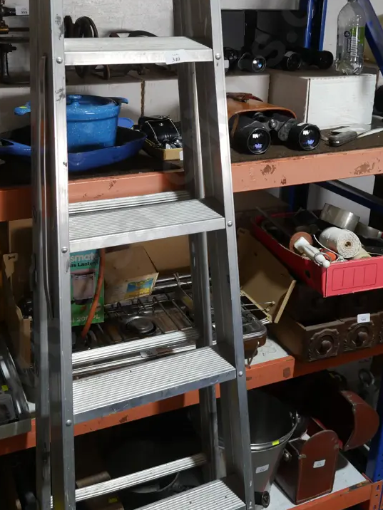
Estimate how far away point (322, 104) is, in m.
1.672
